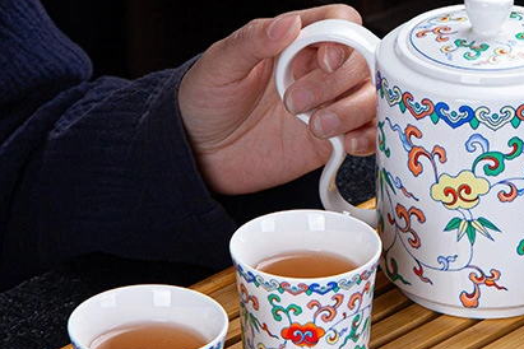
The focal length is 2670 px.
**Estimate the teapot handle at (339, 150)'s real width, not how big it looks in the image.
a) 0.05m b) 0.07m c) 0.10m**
a) 0.05m

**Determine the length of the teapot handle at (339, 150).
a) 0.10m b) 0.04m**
a) 0.10m

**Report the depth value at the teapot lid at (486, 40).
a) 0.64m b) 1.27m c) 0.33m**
b) 1.27m

